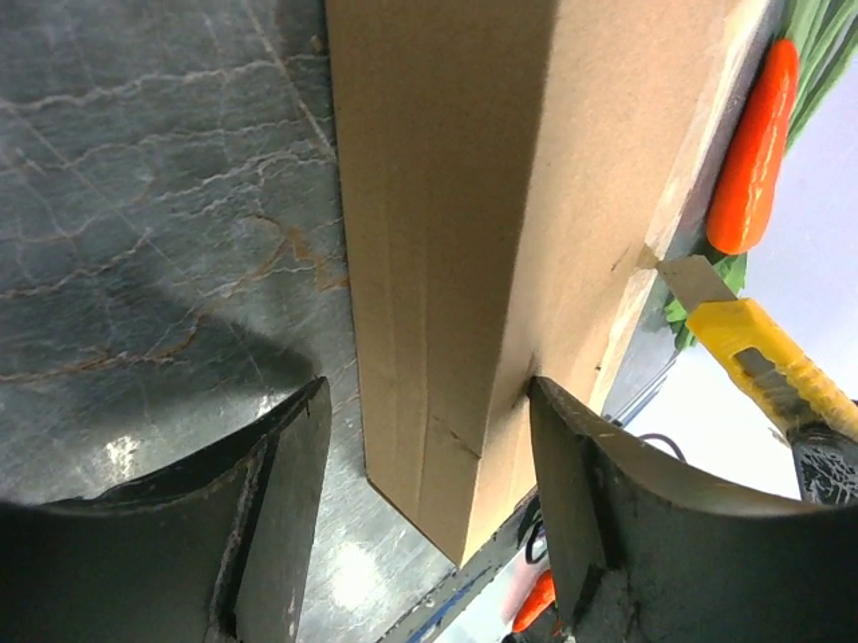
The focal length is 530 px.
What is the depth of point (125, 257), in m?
0.09
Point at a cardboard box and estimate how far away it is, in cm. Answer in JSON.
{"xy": [523, 139], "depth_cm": 8.1}
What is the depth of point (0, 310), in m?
0.08
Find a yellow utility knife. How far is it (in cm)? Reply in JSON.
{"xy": [764, 362], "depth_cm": 15.4}
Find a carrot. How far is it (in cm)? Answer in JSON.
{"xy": [740, 210], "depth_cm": 39.7}
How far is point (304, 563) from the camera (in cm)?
11.5
